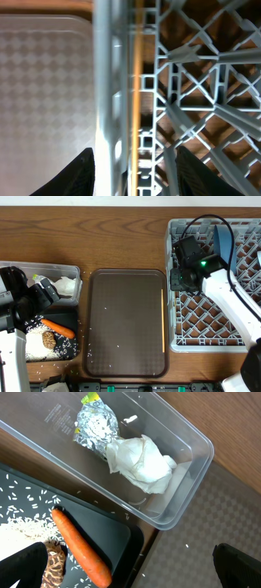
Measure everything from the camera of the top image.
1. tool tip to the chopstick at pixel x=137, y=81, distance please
4.2 inches.
